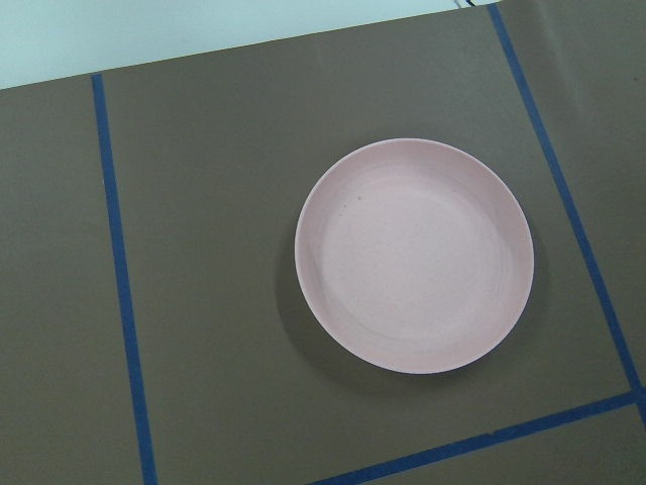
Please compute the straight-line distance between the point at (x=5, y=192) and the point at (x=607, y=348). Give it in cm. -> My estimate is 54.2 cm.
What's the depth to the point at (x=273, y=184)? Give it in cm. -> The camera is 42.5 cm from the point at (x=273, y=184).
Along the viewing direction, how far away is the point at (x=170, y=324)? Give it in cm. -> Maybe 39.0 cm.
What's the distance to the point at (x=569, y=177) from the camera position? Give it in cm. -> 44.3 cm.
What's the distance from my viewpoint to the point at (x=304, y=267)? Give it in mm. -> Its depth is about 387 mm.
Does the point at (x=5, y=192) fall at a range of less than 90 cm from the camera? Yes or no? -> Yes
